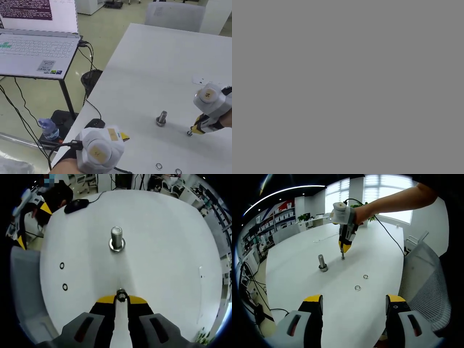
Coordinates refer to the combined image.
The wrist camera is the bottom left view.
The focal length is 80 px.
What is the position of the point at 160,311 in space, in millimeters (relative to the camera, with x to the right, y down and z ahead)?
(104, 124, 143)

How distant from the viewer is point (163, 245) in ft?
0.594

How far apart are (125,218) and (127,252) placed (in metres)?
0.108

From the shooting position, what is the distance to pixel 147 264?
170 millimetres

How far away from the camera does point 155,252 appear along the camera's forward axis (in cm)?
17.6

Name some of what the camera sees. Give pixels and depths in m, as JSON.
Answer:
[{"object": "small upright bolt", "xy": [121, 293], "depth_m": 0.124}]

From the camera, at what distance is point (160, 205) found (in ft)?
0.732

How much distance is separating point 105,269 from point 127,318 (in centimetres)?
12.6

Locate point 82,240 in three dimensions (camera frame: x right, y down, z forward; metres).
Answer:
(-0.095, -0.059, 0.182)

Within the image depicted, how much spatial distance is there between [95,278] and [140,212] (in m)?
0.239

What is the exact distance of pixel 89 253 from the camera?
0.572ft

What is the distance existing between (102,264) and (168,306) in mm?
202

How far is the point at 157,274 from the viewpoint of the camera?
0.164m

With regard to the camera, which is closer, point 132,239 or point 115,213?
point 132,239

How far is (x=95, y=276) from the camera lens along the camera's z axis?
6.39 inches

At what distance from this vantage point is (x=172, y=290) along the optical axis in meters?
0.155

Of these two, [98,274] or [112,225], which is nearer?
[98,274]

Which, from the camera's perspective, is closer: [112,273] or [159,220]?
[112,273]
